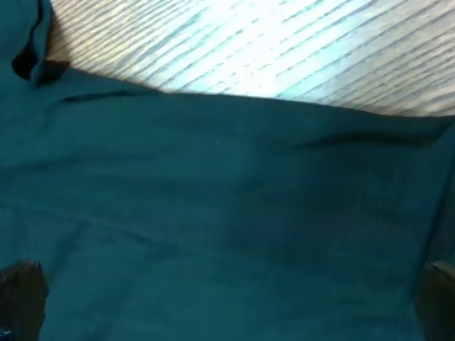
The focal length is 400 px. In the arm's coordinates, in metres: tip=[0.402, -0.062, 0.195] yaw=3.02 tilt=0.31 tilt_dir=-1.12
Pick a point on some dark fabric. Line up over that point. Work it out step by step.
Dark fabric: at (231, 222)
Going straight down, the gripper lands at: (279, 138)
Error right in the image: about -0.034 m
Error up in the image: about -0.067 m
Image right, in the arm's axes = (cos(yaw), sin(yaw)) = (cos(3.02), sin(3.02)) = (-0.993, 0.121)
Image up, in the arm's axes = (-sin(yaw), cos(yaw)) = (-0.121, -0.993)
Move = error right * image right + error up * image up = -0.034 * (-0.993, 0.121) + (-0.067) * (-0.121, -0.993) = (0.042, 0.062) m
New position = tip + move = (0.402, -0.062) + (0.042, 0.062) = (0.444, 0.000) m
Distance to move = sqrt(0.042^2 + 0.062^2) = 0.075 m
Already lined up (within 0.02 m)? 0.075 >= 0.02, so no
